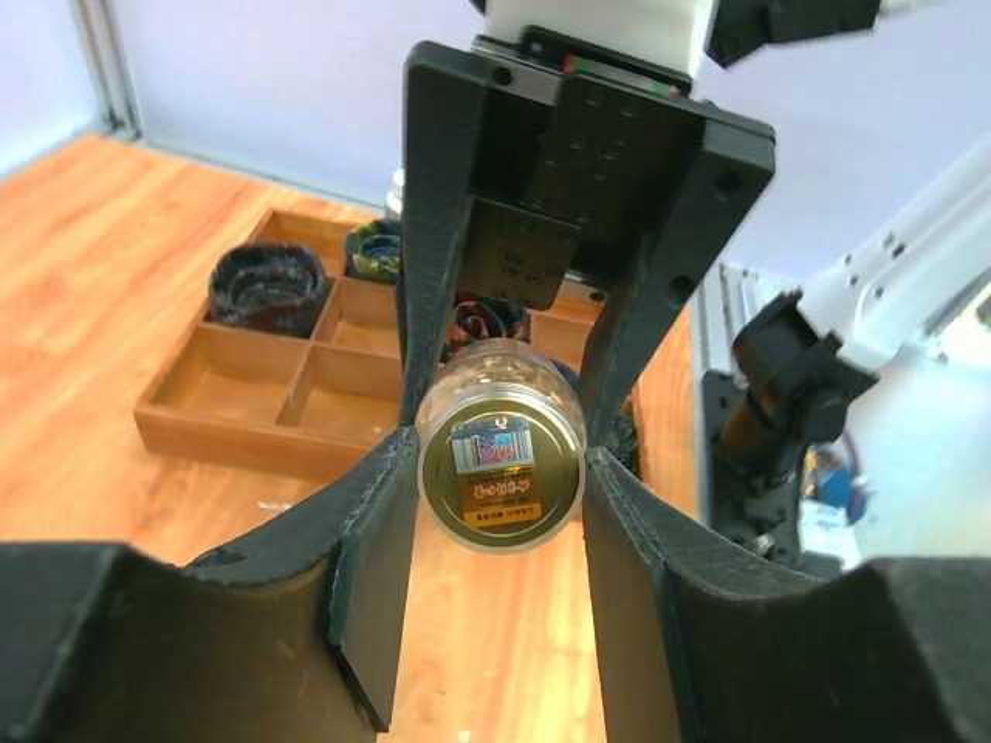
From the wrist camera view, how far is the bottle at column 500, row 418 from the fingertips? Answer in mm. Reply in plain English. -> From the fingertips, the distance to the bottle at column 500, row 418 comes to 14 millimetres.
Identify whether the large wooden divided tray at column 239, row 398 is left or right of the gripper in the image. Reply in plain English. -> The lateral correction needed for the large wooden divided tray at column 239, row 398 is to the left.
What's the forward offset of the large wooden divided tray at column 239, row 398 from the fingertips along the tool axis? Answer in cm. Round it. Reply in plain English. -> In the pointing direction, the distance still to close between the jaws and the large wooden divided tray at column 239, row 398 is 20 centimetres.
